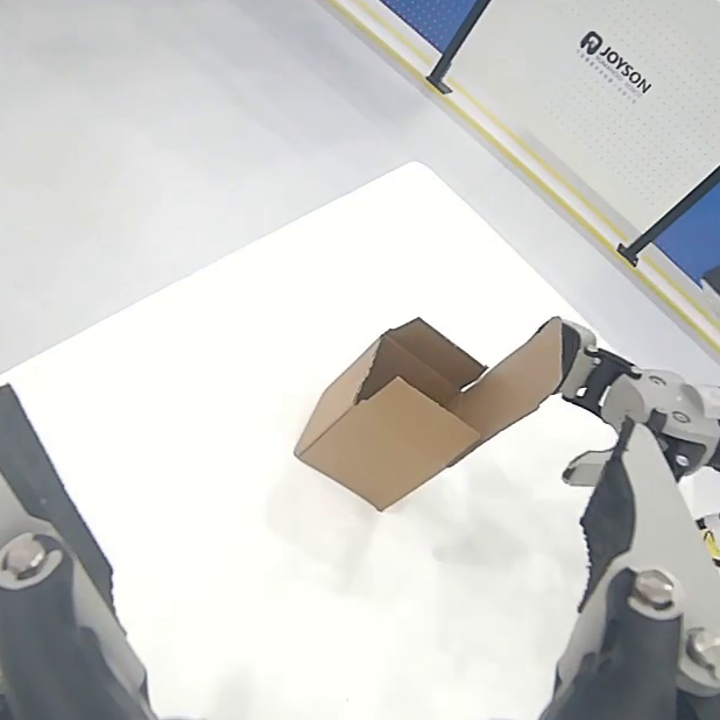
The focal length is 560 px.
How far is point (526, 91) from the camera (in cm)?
286.6
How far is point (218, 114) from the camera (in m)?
1.791
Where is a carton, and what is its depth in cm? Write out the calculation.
Pixel: (393, 430)
Opposite edges: (390, 330), (471, 452)
Apparent size = sqrt((471 - 390)^2 + (452 - 330)^2) = 146 px
Physical size ≈ 10.4 cm
Depth = focal length * physical size / apparent size = 560 * 10.4 / 146 = 39.9 cm
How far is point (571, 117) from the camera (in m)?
2.819
